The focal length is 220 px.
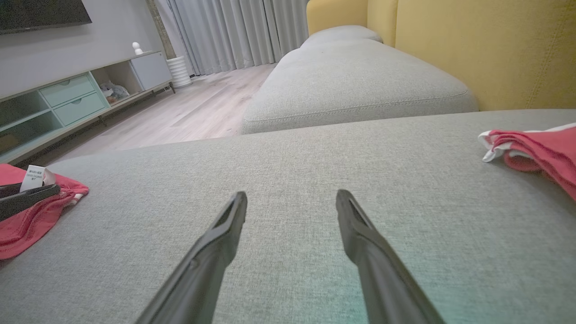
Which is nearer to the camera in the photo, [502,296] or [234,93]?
[502,296]

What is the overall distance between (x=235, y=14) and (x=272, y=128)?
11.110 ft

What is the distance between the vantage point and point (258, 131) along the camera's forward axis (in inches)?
20.86

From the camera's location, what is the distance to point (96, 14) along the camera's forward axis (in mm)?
2105

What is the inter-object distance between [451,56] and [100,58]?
117.27 inches

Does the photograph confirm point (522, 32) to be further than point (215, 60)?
No

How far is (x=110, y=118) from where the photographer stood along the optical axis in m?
2.288

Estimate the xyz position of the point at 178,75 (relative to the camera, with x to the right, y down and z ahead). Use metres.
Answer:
(-1.424, -1.366, 2.850)

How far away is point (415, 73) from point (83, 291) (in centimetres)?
68.2

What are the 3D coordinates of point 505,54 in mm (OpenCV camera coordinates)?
(418, -243, 403)

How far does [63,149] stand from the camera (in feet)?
5.742

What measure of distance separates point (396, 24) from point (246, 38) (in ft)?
8.574

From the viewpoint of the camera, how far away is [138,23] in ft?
8.463

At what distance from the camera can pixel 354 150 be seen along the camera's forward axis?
0.243m

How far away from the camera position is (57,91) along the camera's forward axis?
155.0 centimetres

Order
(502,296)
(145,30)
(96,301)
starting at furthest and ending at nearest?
(145,30), (96,301), (502,296)

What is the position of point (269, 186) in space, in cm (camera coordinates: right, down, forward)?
(-1.8, 0.5, 21.0)

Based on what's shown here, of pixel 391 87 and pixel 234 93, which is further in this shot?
pixel 234 93

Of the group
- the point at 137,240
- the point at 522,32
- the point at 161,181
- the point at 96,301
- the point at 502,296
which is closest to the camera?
the point at 502,296

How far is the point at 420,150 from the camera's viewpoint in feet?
0.729

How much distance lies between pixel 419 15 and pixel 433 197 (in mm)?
1025

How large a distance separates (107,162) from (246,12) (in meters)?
3.485

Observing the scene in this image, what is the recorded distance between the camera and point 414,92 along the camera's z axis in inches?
18.43
